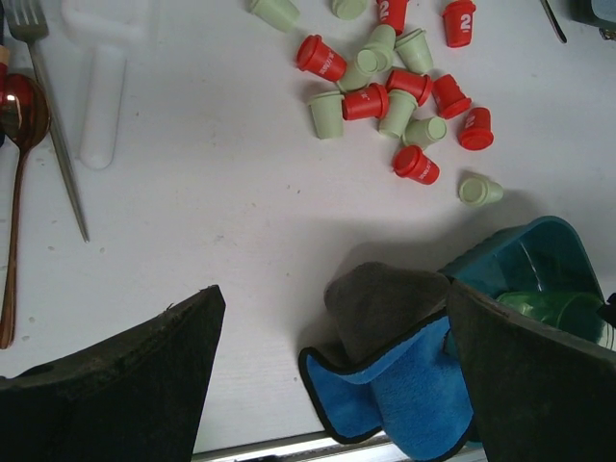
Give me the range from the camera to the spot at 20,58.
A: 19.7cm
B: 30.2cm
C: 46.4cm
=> B
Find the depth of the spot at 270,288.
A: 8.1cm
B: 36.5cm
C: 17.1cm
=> B
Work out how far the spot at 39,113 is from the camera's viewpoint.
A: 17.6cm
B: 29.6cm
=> B
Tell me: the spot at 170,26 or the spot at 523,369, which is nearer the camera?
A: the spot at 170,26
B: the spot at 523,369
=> B
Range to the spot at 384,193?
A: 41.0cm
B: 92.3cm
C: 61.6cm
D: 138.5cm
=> A
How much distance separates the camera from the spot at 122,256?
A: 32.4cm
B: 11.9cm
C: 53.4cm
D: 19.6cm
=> A
